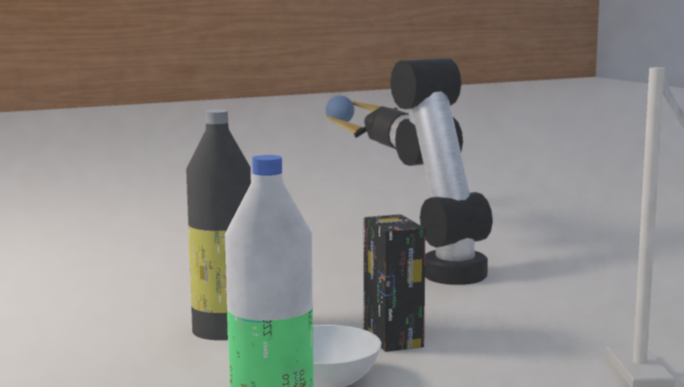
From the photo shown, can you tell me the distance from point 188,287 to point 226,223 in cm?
30.9

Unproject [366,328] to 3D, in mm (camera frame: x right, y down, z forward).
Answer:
(34, 188, 1422)

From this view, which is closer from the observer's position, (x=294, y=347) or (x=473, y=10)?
(x=294, y=347)

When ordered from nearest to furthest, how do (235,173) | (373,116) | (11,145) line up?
1. (235,173)
2. (373,116)
3. (11,145)

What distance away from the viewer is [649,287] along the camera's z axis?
1.250 meters

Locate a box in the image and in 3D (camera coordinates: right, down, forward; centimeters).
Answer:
(394, 280), at (6.9, 11.5, 133.9)

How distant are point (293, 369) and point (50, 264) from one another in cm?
88.3

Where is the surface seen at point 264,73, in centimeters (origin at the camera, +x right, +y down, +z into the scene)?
(-32.3, -49.7, 424.7)

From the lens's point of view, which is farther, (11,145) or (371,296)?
(11,145)

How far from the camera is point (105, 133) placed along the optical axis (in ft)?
10.764

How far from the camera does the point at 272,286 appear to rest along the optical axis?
3.300 feet

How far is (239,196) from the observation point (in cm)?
137.4

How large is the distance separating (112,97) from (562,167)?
2.001m

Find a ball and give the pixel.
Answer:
(340, 108)

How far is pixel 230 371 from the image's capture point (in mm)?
1054

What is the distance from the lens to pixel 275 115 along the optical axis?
368.0 cm

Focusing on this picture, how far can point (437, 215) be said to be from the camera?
64.71 inches

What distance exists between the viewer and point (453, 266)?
5.382 feet

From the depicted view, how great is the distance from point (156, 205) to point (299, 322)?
49.74 inches
